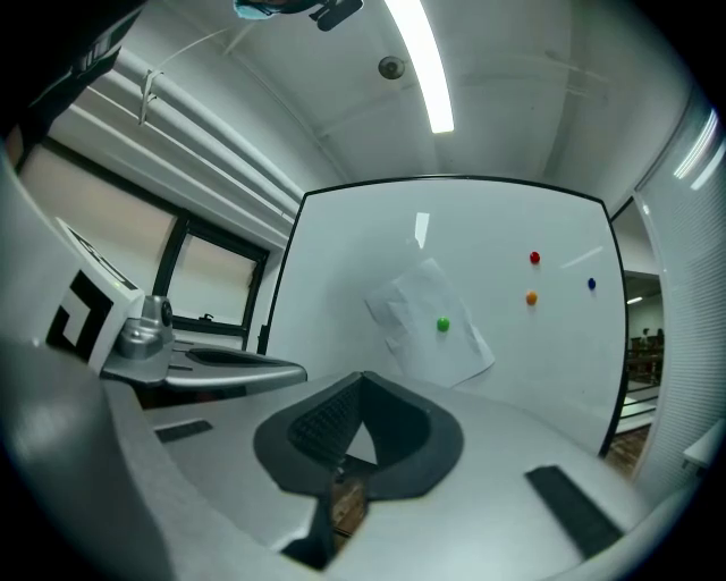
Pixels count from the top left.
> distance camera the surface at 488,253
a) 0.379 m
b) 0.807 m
a)
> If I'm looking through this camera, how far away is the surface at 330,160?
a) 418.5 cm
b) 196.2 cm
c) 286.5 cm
b)
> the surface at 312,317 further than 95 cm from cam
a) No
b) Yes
a)
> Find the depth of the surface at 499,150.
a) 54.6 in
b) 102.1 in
a)
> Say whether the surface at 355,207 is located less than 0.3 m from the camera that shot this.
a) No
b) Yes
a)
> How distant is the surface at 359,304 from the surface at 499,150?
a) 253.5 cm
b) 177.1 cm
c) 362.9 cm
a)
